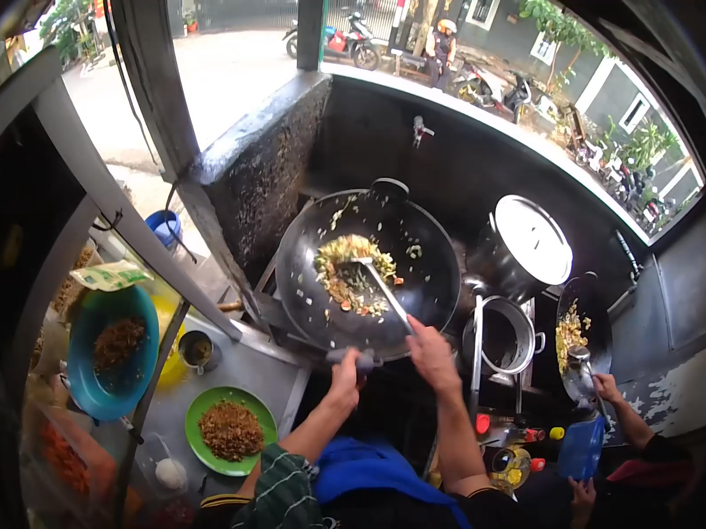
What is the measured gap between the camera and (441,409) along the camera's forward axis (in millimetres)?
401

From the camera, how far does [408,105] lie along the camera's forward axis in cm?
71.7

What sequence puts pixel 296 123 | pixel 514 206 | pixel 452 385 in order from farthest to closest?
pixel 514 206 → pixel 296 123 → pixel 452 385

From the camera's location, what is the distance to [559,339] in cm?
79.0

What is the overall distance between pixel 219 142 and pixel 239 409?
23.88 inches

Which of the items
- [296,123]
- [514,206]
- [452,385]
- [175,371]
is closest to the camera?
[452,385]

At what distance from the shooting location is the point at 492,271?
0.79 metres

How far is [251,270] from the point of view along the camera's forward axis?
730mm

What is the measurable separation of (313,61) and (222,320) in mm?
761

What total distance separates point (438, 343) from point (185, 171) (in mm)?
572

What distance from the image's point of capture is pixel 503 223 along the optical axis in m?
0.70

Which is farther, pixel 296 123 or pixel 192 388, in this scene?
pixel 296 123

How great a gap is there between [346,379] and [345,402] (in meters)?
0.04

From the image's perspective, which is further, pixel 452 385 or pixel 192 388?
pixel 192 388

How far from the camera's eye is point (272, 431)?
52.8 cm

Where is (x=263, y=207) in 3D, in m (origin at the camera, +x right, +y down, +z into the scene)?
(-0.232, -0.151, 0.677)

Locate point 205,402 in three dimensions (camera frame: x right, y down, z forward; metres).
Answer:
(-0.358, 0.339, 0.531)

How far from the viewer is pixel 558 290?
2.701ft

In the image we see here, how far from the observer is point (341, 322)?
677 millimetres

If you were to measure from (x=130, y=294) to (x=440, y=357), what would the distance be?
52.7 cm

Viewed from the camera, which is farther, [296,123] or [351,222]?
[351,222]

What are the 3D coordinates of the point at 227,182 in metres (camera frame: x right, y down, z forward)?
(-0.238, -0.160, 0.464)

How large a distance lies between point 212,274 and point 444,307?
4.659 feet
